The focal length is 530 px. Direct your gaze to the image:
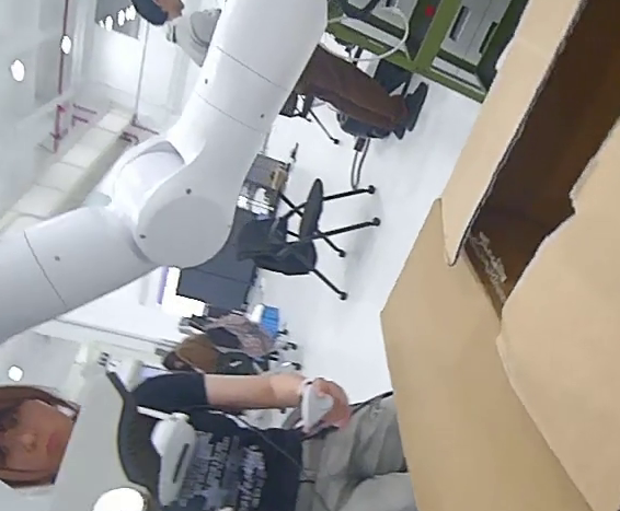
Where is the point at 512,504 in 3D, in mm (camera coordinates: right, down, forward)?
(87, 111, 208)

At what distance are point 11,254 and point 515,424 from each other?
0.473 metres

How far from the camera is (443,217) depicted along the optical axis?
14.59 inches

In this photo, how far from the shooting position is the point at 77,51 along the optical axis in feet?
21.403

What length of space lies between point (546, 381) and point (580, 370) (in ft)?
0.069

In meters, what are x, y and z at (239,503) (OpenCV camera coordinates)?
(-0.145, 0.471, 0.964)

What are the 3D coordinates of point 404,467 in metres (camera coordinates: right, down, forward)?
(0.171, 0.408, 0.948)

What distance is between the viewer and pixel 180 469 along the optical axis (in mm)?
959

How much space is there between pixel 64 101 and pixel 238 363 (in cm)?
429.6

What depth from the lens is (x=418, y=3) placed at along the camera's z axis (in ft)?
5.807

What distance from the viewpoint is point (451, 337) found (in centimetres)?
31.4

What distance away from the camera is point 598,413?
17.1cm

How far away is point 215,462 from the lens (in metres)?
1.008

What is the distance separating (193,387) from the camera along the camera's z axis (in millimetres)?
1093

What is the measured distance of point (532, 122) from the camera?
13.71 inches
